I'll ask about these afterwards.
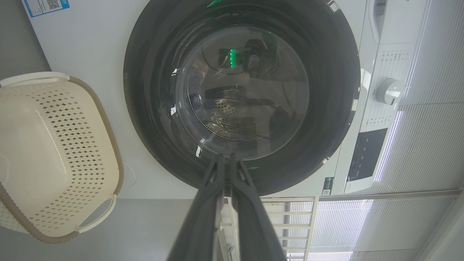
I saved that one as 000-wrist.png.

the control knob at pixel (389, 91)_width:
0.056 metres.
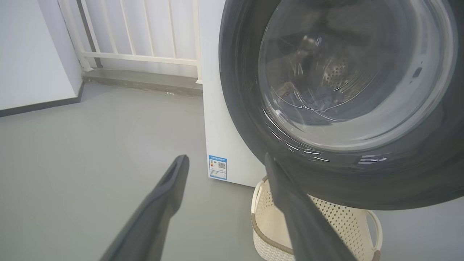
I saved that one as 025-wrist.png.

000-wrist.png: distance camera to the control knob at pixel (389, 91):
0.401 metres.
